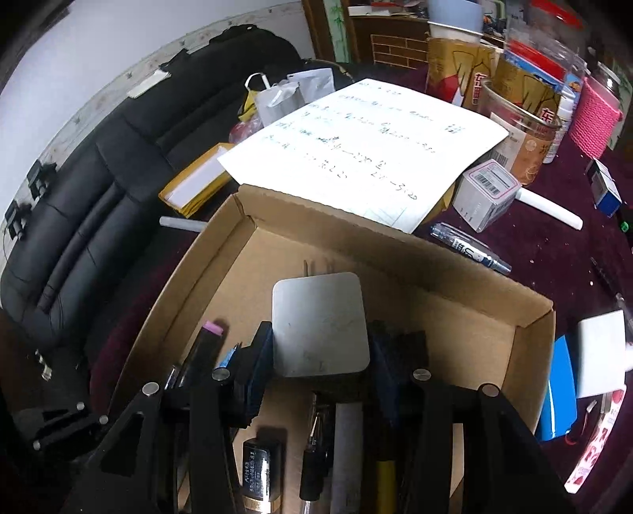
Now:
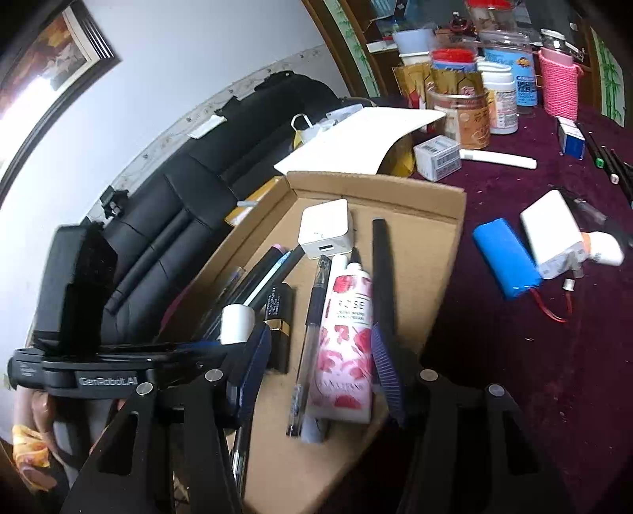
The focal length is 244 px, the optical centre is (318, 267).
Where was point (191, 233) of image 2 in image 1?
[121, 213]
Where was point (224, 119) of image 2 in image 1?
[168, 75]
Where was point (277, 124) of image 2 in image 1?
[228, 82]
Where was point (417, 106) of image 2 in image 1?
[451, 97]
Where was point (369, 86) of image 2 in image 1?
[339, 50]
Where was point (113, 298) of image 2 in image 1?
[45, 294]
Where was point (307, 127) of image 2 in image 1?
[264, 88]
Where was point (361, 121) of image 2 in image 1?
[367, 100]
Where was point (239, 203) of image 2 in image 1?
[176, 174]
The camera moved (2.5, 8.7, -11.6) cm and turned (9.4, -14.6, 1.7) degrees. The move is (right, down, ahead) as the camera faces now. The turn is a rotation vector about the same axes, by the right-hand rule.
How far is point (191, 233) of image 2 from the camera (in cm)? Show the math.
Match in image 1: (121, 213)
Lens distortion: too large to triangulate
Depth by eye: about 90.8 cm
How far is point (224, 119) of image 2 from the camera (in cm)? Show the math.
Match in image 1: (168, 75)
Lens distortion: too large to triangulate
Depth by eye: about 92.9 cm
